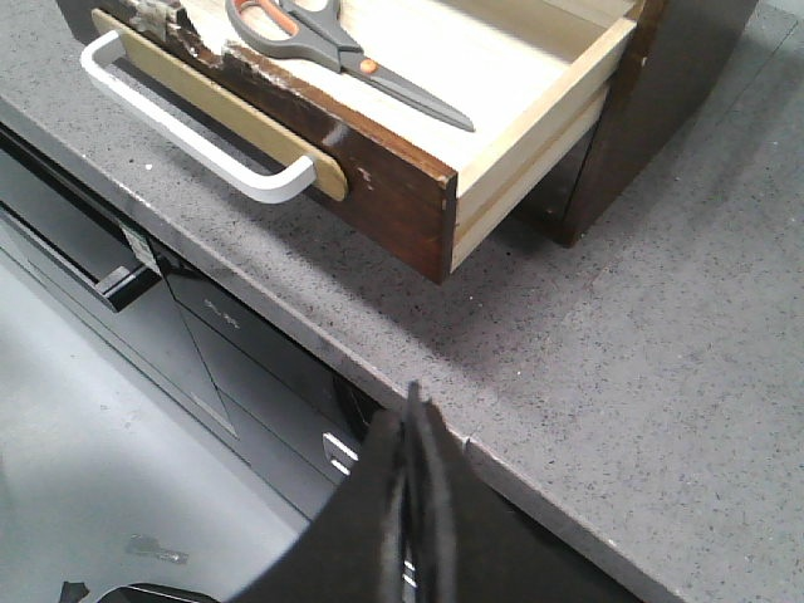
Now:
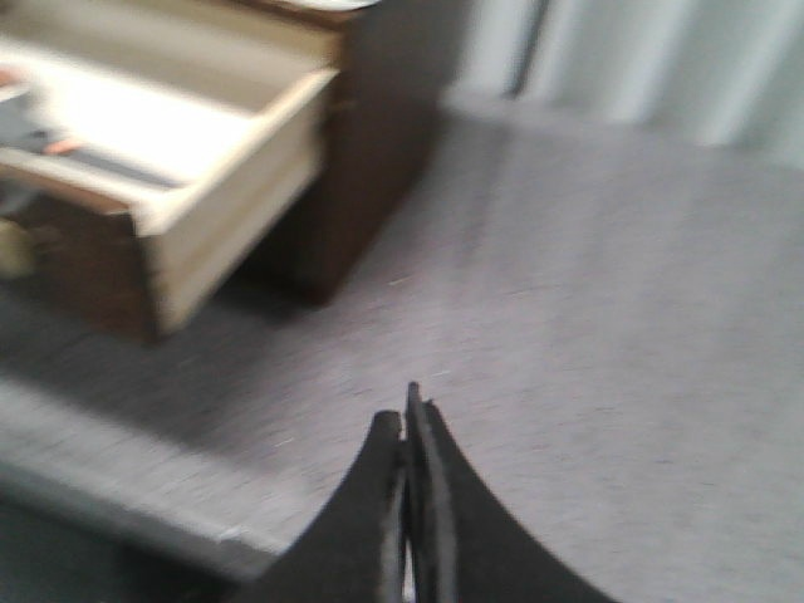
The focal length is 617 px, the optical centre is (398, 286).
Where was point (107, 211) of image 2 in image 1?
[438, 176]
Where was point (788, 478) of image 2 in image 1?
out of view
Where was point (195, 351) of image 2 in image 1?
hidden
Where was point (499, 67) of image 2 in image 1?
out of view
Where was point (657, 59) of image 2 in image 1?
out of view
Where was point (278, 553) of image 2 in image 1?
[501, 465]
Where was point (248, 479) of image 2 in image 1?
[482, 395]
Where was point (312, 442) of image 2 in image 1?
[542, 377]
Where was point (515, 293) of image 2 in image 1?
[784, 267]
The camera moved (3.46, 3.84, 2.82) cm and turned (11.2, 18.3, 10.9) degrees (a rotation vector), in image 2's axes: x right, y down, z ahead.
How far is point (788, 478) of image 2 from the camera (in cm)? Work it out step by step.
Same point in image 1: out of view, so can't triangulate
Depth ≈ 39.6 cm
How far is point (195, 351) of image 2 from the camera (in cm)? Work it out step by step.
Same point in image 1: hidden, so can't triangulate
Depth ≈ 41.8 cm
